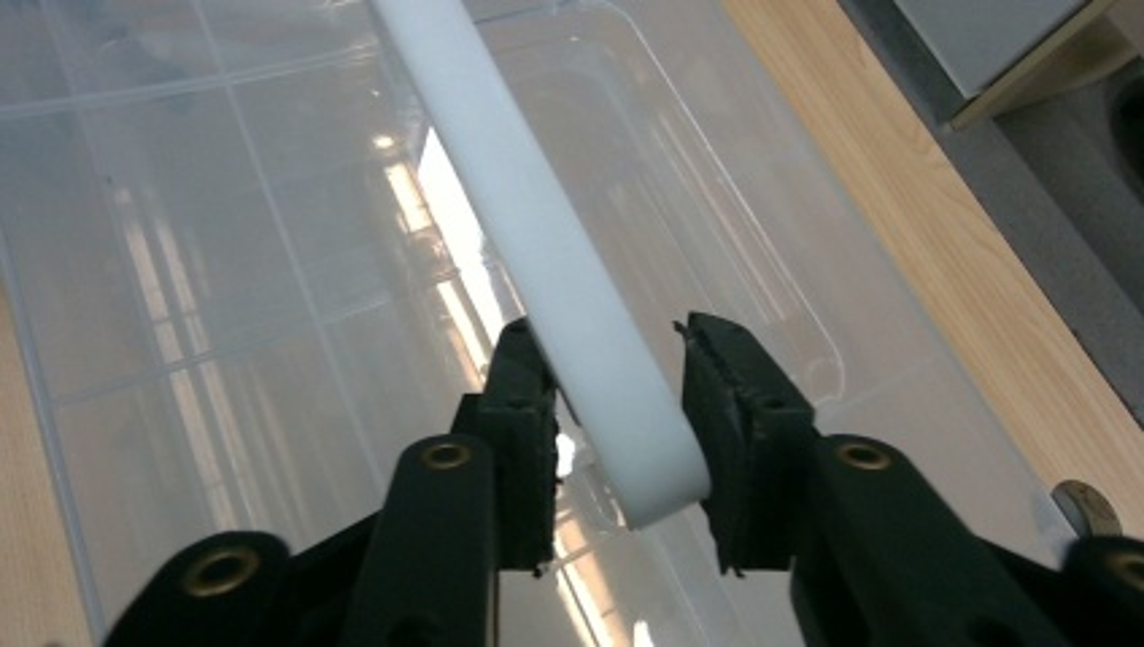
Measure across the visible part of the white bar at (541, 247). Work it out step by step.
Real span ~ 1.4 cm
Opposite edges: (505, 265), (582, 227)
Span in the image = sqrt((582 - 505)**2 + (265 - 227)**2) = 86 px
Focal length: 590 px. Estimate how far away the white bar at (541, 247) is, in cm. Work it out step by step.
Distance = focal length * real span / span in the image = 590 * 1.4 / 86 = 9.6 cm
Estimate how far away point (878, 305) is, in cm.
36.7
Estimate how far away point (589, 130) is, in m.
0.369
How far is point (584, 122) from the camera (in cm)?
37.0
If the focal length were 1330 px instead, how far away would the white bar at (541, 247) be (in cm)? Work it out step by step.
Distance = focal length * real span / span in the image = 1330 * 1.4 / 86 = 21.7 cm
